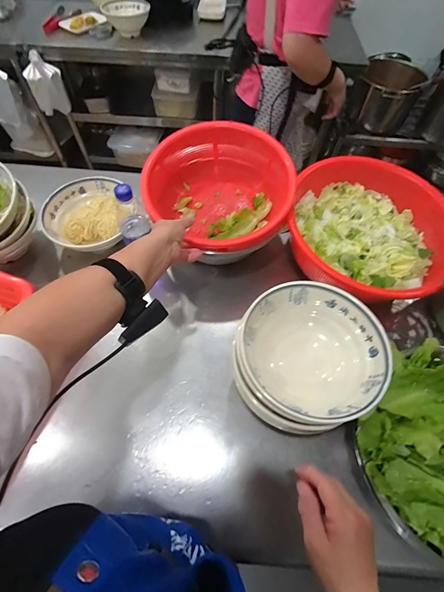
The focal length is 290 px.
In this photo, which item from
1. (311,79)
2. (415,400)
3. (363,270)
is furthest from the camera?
(311,79)

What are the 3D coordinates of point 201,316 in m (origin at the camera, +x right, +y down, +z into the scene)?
(-0.046, 0.046, 0.650)

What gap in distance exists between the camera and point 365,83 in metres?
1.562

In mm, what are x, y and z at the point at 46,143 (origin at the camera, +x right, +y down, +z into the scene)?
(-1123, -977, 1843)

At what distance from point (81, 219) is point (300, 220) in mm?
526

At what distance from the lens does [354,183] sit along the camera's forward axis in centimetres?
74.7

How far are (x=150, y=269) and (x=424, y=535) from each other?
1.699 feet

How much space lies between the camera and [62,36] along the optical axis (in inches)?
56.09

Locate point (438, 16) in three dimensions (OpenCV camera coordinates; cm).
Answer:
(125.3, -161.3, 166.2)

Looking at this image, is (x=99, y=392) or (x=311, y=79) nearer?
(x=99, y=392)

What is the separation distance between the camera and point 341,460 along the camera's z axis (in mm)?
503

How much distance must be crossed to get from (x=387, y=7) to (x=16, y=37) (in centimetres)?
210.4

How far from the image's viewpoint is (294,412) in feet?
1.314

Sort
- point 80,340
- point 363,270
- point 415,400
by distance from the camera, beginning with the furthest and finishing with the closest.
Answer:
point 363,270, point 415,400, point 80,340

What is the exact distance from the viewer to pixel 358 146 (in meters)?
1.808

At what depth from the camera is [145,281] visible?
382 mm

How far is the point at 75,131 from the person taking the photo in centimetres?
188.7

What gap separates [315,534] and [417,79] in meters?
2.173

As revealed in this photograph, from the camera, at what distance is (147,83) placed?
184.9 centimetres

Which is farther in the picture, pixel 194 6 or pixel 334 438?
pixel 194 6

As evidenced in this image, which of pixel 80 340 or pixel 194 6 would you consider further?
pixel 194 6

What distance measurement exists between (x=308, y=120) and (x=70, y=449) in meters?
2.185

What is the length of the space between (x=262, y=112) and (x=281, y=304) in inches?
33.74
